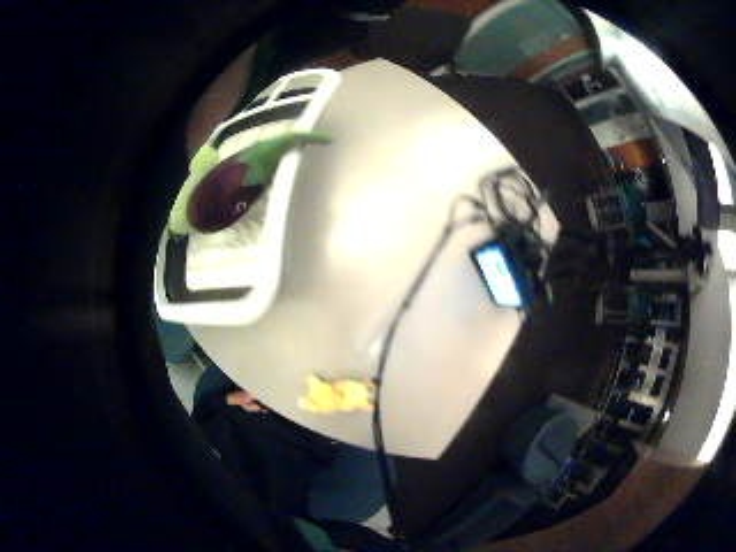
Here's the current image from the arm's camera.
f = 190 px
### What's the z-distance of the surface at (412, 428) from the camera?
approximately 11.4 inches

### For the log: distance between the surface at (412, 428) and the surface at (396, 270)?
approximately 12.1 inches

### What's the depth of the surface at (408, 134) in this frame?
approximately 11.5 inches

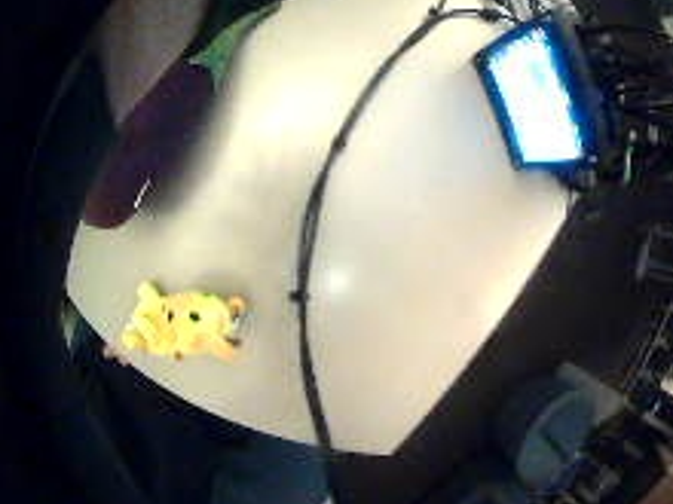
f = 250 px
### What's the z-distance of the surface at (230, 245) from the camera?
approximately 7.5 inches

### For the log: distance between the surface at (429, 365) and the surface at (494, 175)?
approximately 8.1 inches

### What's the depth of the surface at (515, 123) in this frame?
approximately 6.2 inches

